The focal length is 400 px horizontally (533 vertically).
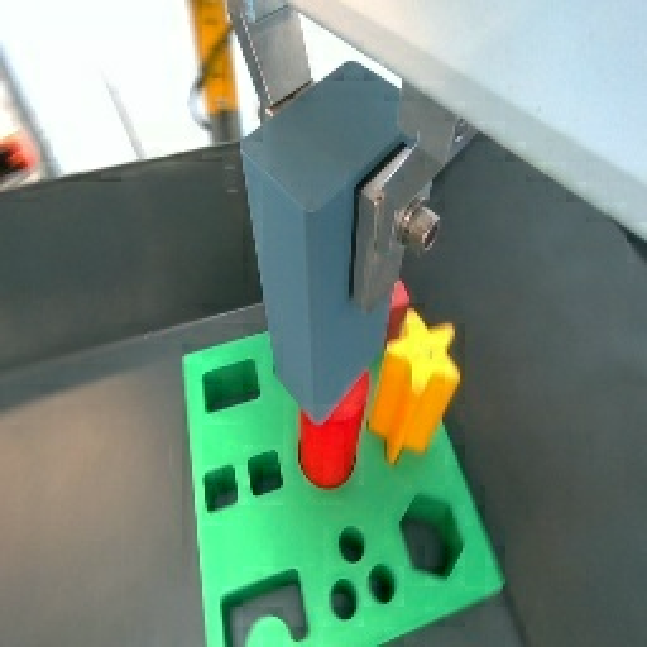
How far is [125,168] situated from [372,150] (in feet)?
1.098

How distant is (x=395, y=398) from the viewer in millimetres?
315

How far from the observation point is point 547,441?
1.128 feet

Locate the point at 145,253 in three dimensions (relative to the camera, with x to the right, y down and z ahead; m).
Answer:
(-0.182, -0.056, 0.418)

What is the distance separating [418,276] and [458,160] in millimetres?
111

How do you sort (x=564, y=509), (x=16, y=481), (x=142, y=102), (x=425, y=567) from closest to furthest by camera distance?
(x=564, y=509) → (x=425, y=567) → (x=16, y=481) → (x=142, y=102)

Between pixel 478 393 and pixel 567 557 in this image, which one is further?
pixel 478 393

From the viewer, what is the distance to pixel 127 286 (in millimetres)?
429

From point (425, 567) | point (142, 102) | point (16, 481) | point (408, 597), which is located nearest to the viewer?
point (408, 597)

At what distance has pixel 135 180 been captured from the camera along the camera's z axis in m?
0.382

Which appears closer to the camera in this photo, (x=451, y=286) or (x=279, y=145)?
(x=279, y=145)

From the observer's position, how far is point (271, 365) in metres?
0.393

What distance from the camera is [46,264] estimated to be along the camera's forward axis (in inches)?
15.42

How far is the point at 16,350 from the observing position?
424 millimetres

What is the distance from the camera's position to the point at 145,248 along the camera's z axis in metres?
0.416

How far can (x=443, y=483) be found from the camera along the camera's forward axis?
1.132 ft

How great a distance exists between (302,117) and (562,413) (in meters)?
0.325

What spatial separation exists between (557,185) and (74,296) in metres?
0.496

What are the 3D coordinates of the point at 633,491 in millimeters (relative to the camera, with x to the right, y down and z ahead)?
(241, 96, 298)

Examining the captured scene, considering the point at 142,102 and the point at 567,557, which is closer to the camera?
the point at 567,557

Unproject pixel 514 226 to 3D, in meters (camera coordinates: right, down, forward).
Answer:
(0.200, -0.074, 0.397)

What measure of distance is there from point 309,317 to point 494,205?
0.348 metres

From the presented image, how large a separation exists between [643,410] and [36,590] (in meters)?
0.514
